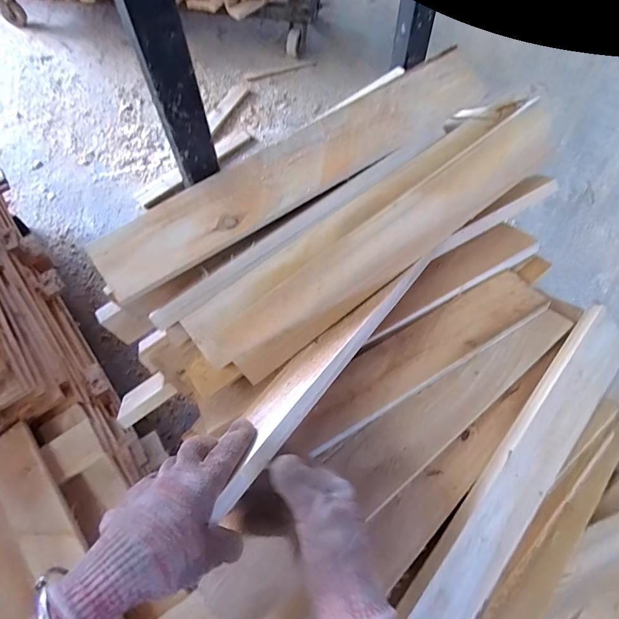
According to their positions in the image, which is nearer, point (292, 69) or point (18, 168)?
point (18, 168)

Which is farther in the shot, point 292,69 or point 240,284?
point 292,69

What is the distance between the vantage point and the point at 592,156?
155.5cm

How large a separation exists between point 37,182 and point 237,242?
4.498 ft

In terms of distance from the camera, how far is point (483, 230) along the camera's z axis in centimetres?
54.2

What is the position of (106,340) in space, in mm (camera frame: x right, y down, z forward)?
(-603, 93, 1184)

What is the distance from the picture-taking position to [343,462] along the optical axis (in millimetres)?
443

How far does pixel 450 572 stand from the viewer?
1.309ft

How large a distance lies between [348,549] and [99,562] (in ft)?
0.572

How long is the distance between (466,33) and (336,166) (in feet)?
6.008

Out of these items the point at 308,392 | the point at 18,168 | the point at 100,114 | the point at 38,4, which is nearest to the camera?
the point at 308,392

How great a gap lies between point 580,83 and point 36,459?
2323 millimetres

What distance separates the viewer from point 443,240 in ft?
1.616

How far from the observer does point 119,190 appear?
143.0 centimetres

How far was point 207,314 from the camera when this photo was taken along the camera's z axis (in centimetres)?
44.5

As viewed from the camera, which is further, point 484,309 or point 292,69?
point 292,69

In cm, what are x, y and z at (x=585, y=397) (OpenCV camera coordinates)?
(33.0, 10.5, 47.6)

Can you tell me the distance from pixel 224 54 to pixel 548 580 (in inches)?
82.05

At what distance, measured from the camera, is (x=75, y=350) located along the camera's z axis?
0.896 meters

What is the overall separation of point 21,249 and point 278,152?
35.32 inches

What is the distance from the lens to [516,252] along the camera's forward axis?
532 millimetres

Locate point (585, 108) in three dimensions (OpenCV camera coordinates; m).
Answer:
(1.148, -0.837, 1.660)

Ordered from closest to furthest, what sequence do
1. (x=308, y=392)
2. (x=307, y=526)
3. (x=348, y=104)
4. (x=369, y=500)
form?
(x=307, y=526), (x=308, y=392), (x=369, y=500), (x=348, y=104)
